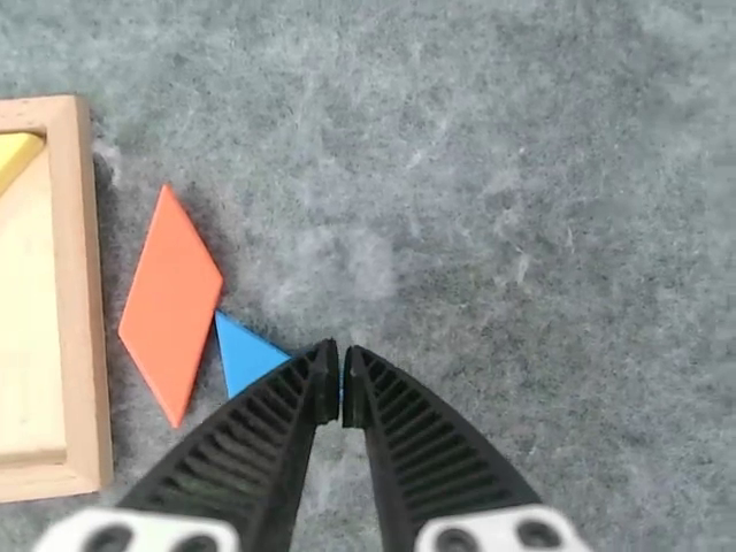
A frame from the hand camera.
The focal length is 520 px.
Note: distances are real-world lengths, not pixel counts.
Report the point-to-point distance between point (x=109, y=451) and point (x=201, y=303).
approximately 5 cm
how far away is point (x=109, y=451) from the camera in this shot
approximately 16 cm
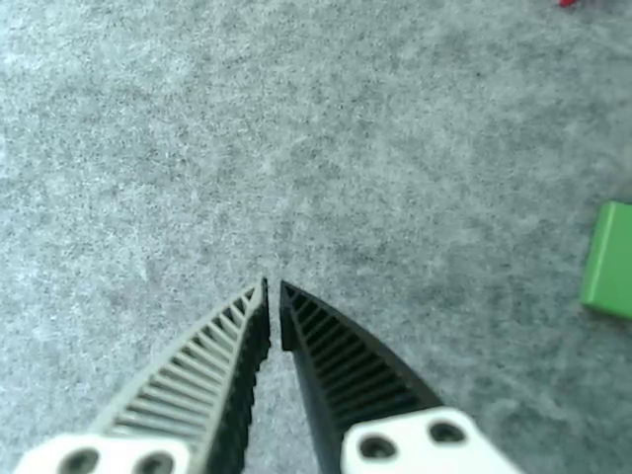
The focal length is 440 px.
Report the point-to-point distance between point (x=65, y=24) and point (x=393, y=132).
approximately 14 cm
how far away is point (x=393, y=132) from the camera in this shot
approximately 16 cm
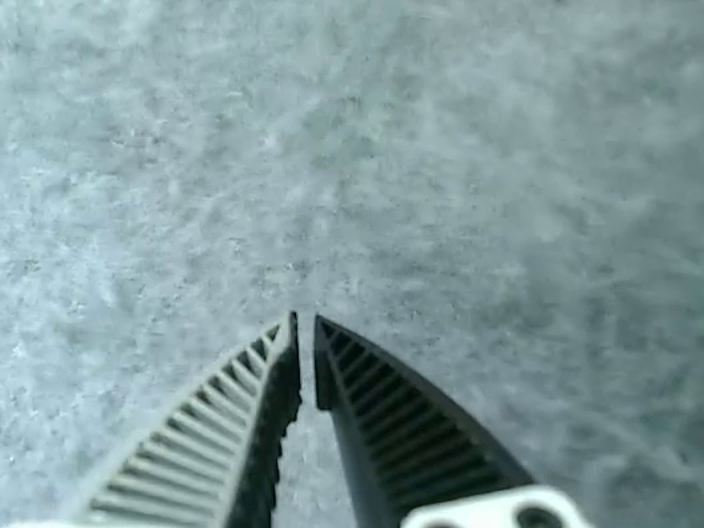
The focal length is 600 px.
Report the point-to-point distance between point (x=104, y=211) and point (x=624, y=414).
approximately 14 cm
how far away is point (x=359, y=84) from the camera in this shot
approximately 15 cm
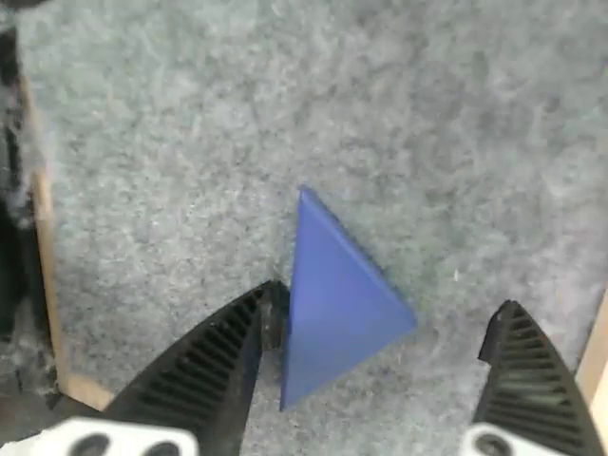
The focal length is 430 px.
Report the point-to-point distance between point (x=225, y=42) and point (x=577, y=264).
approximately 11 cm
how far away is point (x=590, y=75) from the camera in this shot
approximately 10 cm
